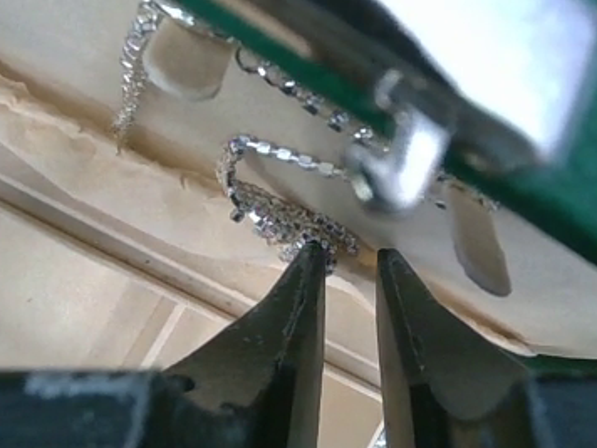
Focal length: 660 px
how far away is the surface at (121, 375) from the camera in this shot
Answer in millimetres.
About 37 mm.
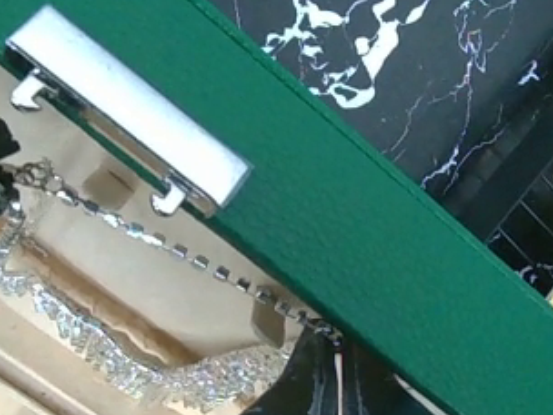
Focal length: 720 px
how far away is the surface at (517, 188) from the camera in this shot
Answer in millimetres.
About 284 mm.
